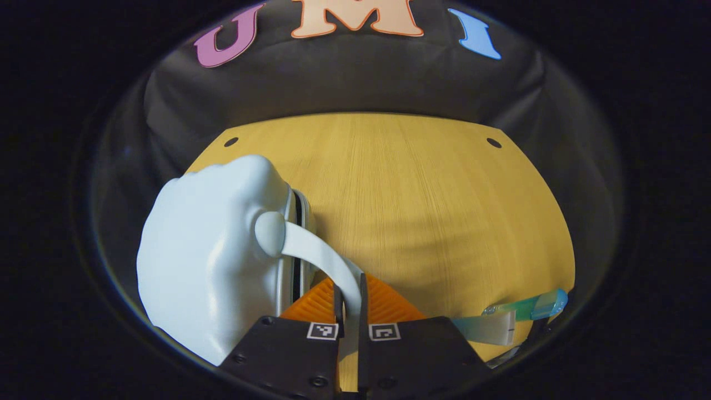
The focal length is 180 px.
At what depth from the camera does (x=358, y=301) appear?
0.353 feet

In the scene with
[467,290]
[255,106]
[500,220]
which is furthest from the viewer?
[255,106]

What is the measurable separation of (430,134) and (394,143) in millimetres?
121

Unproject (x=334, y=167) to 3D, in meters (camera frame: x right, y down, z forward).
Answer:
(-0.040, -0.082, 0.341)

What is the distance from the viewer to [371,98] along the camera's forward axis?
0.447m

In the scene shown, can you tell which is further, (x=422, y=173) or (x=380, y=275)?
(x=422, y=173)

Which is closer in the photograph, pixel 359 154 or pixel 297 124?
pixel 359 154

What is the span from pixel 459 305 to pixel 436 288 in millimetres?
52

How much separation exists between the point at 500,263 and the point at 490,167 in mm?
268

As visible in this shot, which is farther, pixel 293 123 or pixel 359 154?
pixel 293 123

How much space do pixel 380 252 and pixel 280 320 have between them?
185 millimetres

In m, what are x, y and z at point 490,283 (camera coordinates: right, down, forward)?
(0.215, 0.141, 0.192)

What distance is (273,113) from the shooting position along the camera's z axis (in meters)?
0.482

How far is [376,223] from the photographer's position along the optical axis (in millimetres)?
264

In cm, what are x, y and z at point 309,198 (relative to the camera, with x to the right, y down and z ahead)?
(-7.8, -1.1, 29.7)

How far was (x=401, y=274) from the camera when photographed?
215mm

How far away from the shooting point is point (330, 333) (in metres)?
0.060

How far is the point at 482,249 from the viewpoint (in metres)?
0.226

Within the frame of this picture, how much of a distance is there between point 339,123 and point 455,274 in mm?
479

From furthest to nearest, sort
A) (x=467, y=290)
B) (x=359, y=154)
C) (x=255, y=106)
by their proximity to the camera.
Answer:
1. (x=255, y=106)
2. (x=359, y=154)
3. (x=467, y=290)

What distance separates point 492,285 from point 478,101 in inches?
24.64

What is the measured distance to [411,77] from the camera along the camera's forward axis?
0.369 m

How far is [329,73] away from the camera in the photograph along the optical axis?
36.7 centimetres
